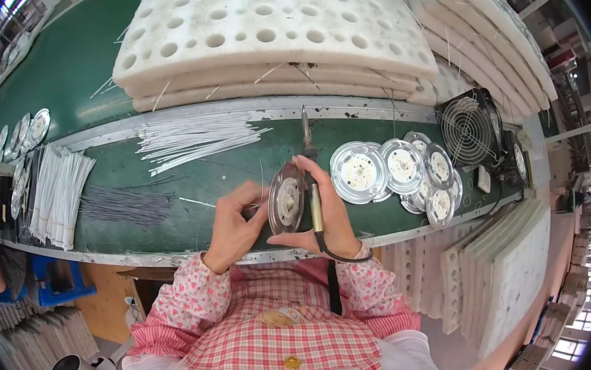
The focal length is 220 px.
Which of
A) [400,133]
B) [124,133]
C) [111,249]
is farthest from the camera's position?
[400,133]

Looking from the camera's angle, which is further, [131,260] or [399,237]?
[399,237]

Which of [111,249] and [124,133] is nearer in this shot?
[111,249]

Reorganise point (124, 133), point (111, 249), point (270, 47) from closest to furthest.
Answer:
point (270, 47)
point (111, 249)
point (124, 133)

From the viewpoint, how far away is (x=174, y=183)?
325 mm

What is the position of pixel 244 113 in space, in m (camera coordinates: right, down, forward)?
(-0.087, -0.122, 0.356)

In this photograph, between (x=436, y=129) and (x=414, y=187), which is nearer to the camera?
(x=414, y=187)

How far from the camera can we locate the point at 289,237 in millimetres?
266

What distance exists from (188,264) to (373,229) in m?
0.31

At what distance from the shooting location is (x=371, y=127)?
1.308 feet

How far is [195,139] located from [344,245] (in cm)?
28.8

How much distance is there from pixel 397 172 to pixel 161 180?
1.374ft

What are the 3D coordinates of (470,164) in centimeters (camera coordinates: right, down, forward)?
(39.7, -4.7, 37.8)

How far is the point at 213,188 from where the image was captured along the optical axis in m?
0.34

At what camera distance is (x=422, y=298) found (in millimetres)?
765

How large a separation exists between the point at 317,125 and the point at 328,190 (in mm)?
154

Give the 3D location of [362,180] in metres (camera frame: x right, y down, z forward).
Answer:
(0.117, -0.007, 0.370)

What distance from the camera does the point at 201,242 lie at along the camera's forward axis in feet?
1.06

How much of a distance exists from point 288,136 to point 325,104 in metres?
0.10

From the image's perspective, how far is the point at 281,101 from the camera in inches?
14.47

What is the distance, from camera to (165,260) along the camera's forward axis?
305 mm

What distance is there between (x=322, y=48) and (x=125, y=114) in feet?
1.25

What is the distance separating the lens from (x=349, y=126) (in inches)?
15.31
